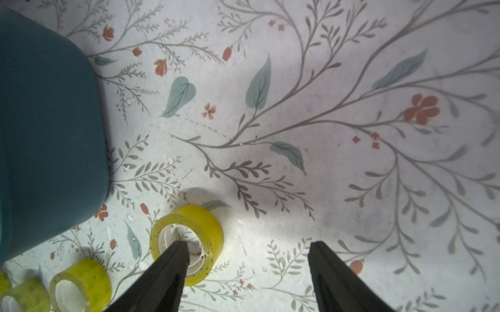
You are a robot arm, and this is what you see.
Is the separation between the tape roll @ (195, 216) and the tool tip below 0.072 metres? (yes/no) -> yes
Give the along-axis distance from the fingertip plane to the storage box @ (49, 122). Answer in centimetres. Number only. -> 3.8
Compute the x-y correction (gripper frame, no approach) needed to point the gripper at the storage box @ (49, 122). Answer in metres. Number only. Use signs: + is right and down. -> (-0.120, -0.056)
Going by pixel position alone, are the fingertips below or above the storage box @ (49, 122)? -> below
